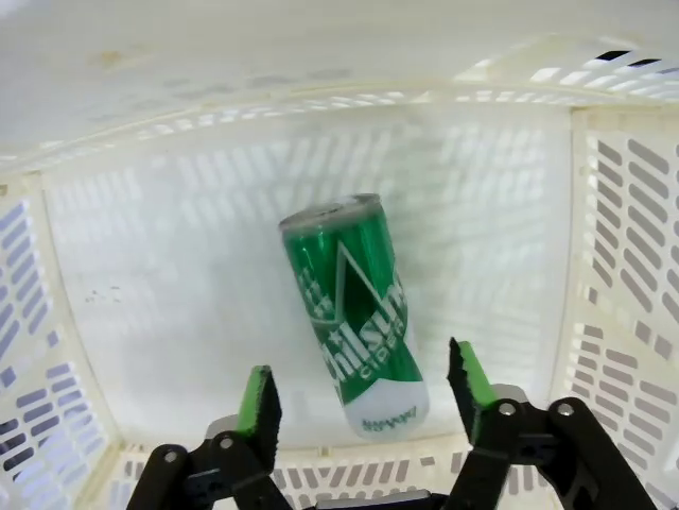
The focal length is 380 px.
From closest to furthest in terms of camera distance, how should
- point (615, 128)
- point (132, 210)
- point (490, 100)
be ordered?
point (615, 128)
point (490, 100)
point (132, 210)

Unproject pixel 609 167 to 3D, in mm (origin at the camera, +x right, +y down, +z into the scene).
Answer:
(149, -52, 173)

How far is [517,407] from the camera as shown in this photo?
0.096 metres

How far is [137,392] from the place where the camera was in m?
0.257

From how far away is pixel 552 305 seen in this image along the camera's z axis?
0.234m

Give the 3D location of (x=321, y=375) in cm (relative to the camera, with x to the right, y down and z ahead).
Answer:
(-1.2, 7.6, 25.0)

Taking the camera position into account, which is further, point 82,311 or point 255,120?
point 82,311

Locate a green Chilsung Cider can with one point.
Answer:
[348,302]

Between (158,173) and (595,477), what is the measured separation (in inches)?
9.61

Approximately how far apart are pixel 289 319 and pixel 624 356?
20.4 cm

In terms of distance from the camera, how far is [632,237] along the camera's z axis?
6.33 inches

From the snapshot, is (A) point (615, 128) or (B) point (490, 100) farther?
(B) point (490, 100)

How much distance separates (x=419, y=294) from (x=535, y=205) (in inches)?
3.60

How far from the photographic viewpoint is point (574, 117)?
19.1 centimetres

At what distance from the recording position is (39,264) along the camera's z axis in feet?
0.697

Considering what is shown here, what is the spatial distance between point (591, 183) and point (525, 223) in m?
0.049

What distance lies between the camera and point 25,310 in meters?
0.193

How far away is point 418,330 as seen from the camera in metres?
0.240
